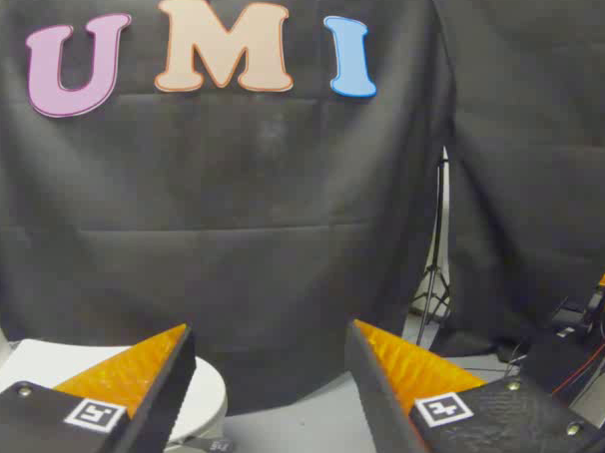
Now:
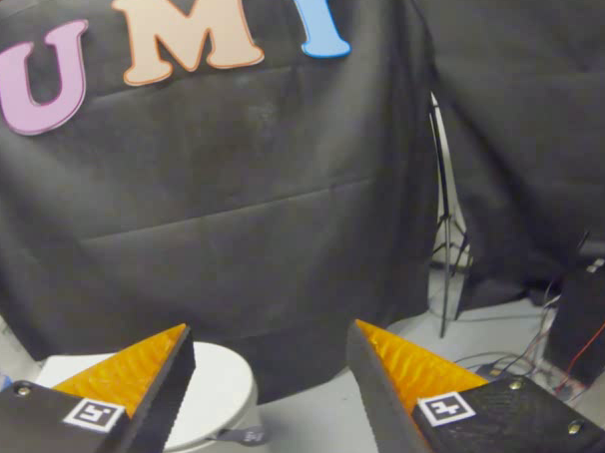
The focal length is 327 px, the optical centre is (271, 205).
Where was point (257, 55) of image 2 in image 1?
[286, 83]
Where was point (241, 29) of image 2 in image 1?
[276, 54]
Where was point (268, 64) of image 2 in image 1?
[295, 93]
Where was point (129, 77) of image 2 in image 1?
[160, 81]
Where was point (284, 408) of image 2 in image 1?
[246, 423]
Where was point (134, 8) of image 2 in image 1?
[178, 13]
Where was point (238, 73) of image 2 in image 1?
[265, 97]
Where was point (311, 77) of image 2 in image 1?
[334, 113]
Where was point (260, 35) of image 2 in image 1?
[293, 63]
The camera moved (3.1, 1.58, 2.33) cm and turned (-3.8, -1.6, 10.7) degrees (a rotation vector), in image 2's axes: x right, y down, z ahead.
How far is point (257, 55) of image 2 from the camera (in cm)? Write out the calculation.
Match in image 1: (286, 83)
Lens distortion: too large to triangulate
Depth ≈ 81.9 cm
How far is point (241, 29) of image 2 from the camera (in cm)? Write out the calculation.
Match in image 1: (276, 54)
Lens distortion: too large to triangulate
Depth ≈ 79.5 cm
